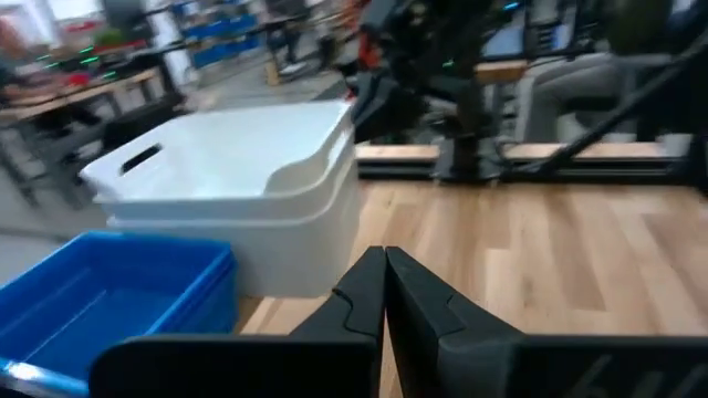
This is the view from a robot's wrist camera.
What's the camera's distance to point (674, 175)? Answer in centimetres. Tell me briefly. Its depth is about 60.1 centimetres.
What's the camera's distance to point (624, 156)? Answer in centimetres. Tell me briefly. Its depth is about 68.2 centimetres.
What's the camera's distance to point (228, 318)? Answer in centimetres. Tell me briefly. Its depth is about 27.2 centimetres.
